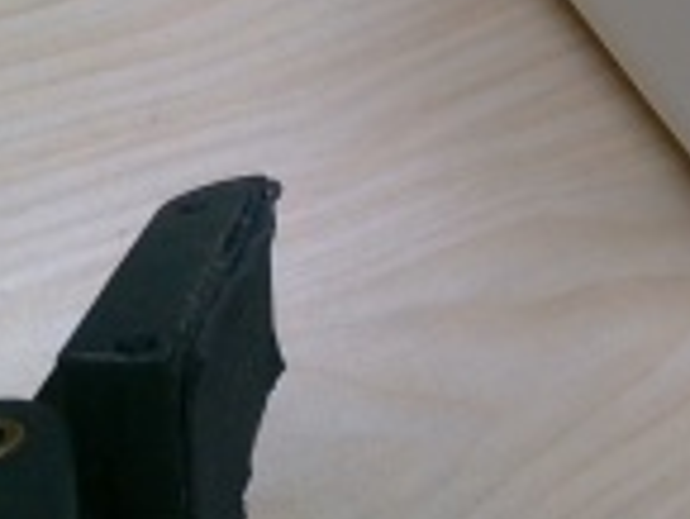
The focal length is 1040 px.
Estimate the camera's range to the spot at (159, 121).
In this image, the depth of the spot at (159, 121) is roughly 8 inches.
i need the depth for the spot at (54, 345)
The range from the camera to the spot at (54, 345) is 7 inches.
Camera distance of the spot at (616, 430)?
The scene depth at the spot at (616, 430) is 7 inches.
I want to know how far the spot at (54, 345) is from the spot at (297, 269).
The distance of the spot at (54, 345) from the spot at (297, 269) is about 2 inches.
